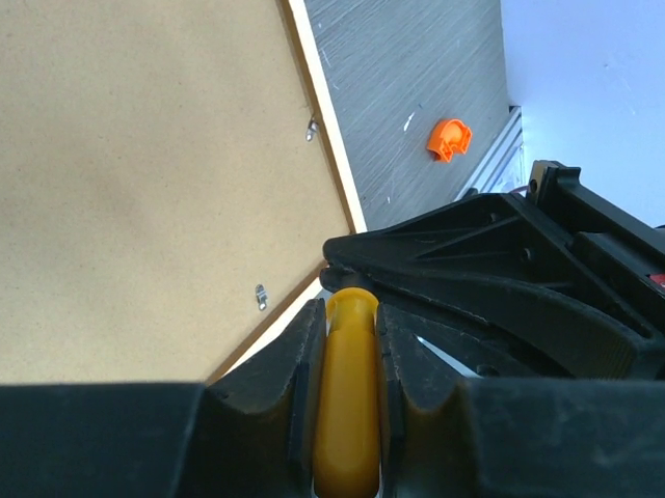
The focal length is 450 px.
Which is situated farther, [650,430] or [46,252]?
[46,252]

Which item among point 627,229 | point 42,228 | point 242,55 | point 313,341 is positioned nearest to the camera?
point 313,341

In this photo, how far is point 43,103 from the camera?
22.2 centimetres

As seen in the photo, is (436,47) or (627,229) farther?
(436,47)

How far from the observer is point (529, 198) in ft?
0.589

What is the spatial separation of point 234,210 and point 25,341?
14.5 centimetres

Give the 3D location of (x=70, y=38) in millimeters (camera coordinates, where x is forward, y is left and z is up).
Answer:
(225, 129, 103)

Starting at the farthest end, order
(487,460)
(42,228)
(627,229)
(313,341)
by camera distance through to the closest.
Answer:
1. (42,228)
2. (627,229)
3. (313,341)
4. (487,460)

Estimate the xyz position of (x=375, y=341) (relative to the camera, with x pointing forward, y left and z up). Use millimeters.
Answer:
(108, -11, -22)

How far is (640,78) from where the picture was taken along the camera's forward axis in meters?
0.609

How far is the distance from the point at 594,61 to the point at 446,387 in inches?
28.46

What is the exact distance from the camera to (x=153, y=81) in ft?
0.854

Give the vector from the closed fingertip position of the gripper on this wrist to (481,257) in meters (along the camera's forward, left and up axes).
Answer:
(0.018, -0.052, 0.015)

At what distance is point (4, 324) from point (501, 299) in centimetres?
23.3

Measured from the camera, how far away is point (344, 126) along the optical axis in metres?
0.410

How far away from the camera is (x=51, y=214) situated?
233 millimetres

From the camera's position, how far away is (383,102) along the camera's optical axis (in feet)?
1.468

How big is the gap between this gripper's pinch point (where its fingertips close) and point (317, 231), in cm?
25.2

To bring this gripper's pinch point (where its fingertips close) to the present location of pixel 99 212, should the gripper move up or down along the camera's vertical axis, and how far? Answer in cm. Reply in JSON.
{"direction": "up", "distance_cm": 3.9}

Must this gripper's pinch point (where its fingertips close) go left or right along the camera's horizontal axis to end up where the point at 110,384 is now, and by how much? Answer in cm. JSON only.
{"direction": "left", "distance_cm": 2.2}

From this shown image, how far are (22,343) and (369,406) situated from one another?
0.723ft

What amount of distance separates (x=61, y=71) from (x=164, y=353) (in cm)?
17.5

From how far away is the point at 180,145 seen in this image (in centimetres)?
28.1

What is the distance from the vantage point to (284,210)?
1.186ft

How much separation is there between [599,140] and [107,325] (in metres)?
0.752

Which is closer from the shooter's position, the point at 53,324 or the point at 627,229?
the point at 627,229

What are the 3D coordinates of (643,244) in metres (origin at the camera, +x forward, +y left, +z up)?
(0.132, -0.095, 0.001)
